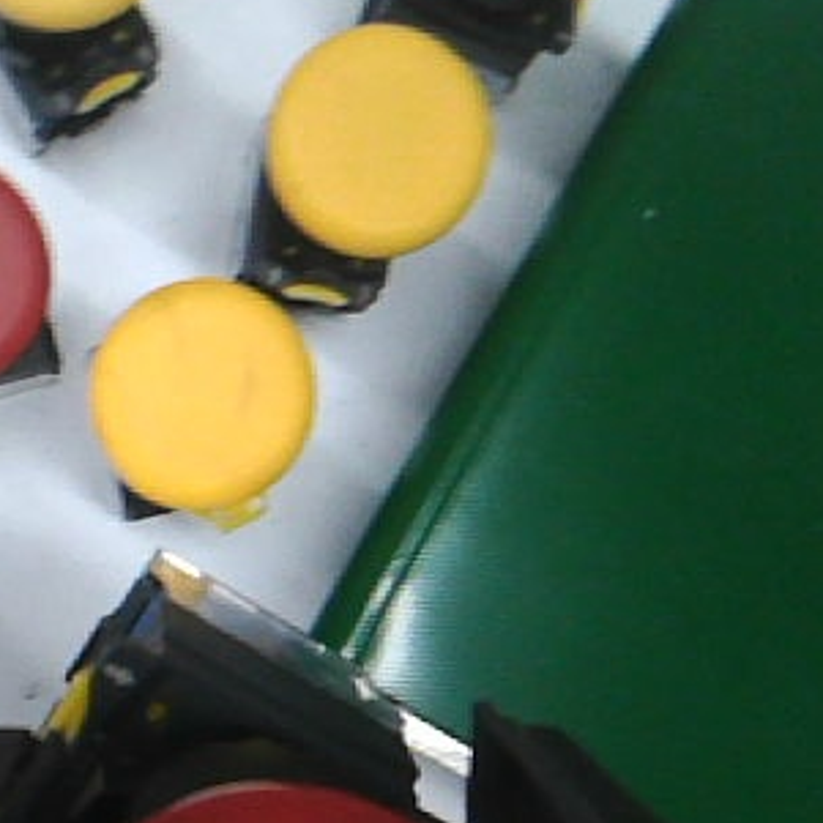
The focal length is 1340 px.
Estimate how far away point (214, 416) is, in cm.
22.1
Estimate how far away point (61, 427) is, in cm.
29.1
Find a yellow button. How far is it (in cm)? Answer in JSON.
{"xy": [378, 140], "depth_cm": 22.5}
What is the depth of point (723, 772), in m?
0.24
